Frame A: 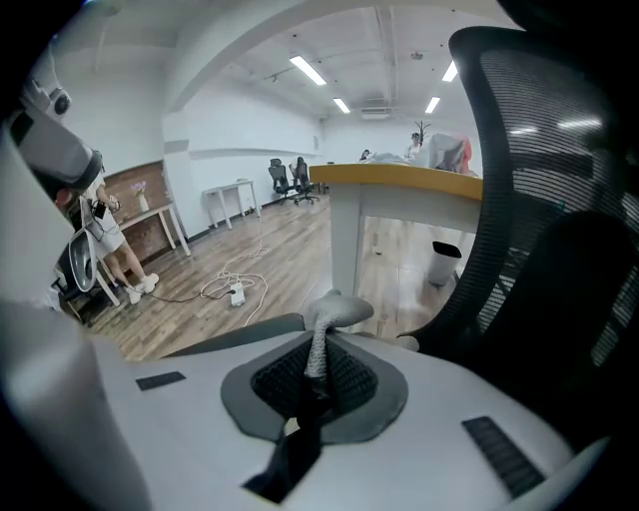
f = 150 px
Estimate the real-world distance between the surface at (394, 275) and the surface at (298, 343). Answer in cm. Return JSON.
{"answer_cm": 122}
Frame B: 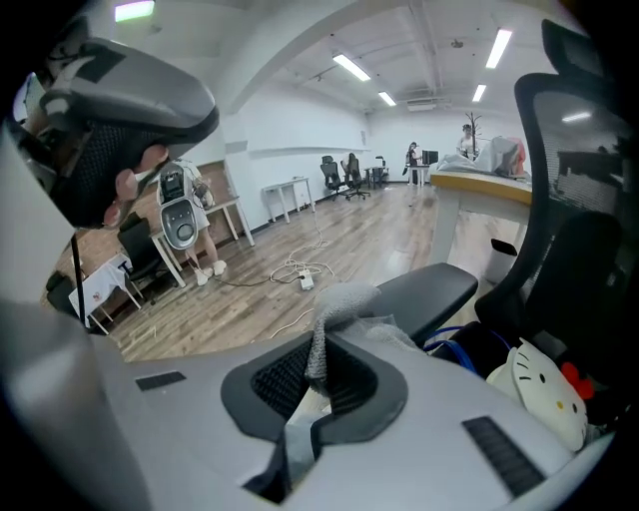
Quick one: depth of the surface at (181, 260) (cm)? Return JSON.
{"answer_cm": 182}
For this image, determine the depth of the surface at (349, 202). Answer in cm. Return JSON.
{"answer_cm": 355}
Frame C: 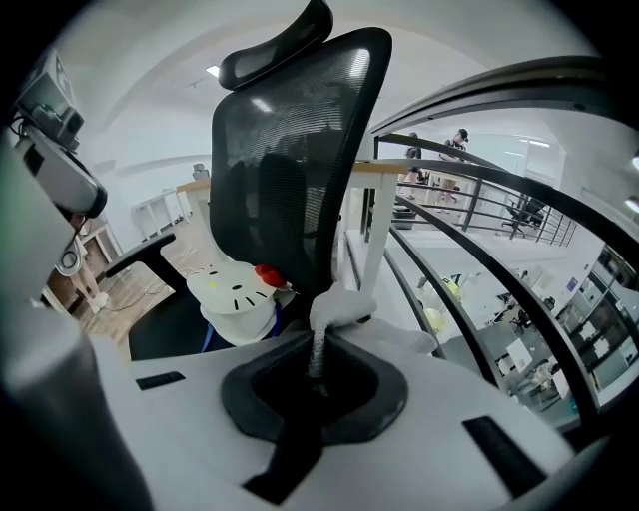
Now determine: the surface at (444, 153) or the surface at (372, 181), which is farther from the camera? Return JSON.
{"answer": "surface at (444, 153)"}
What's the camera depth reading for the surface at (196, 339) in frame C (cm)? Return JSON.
{"answer_cm": 27}
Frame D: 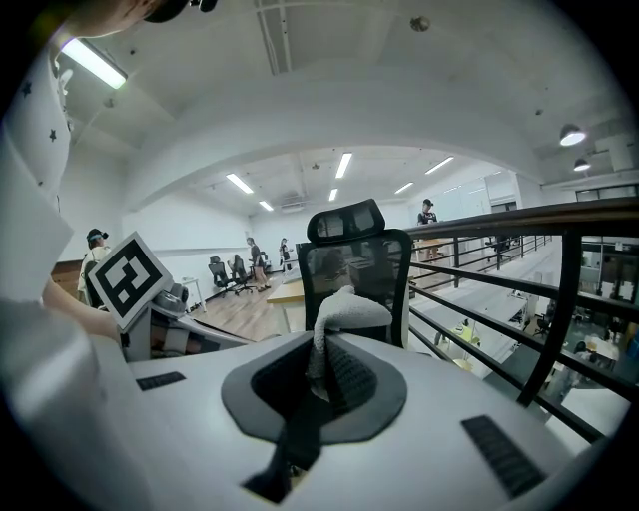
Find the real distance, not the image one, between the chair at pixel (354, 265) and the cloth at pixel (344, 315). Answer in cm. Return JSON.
{"answer_cm": 53}
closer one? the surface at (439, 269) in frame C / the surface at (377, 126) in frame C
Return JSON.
{"answer": "surface at (377, 126) in frame C"}
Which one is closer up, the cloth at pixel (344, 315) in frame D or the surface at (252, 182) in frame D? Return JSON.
{"answer": "cloth at pixel (344, 315) in frame D"}
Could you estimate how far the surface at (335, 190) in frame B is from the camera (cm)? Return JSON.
{"answer_cm": 428}
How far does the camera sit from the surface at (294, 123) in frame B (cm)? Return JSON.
{"answer_cm": 265}
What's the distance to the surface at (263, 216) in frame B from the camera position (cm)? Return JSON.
{"answer_cm": 285}
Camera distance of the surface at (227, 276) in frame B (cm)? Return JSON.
{"answer_cm": 155}
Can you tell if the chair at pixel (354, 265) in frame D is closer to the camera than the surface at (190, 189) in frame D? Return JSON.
{"answer": true}
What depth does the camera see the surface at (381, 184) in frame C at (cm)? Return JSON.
{"answer_cm": 41}
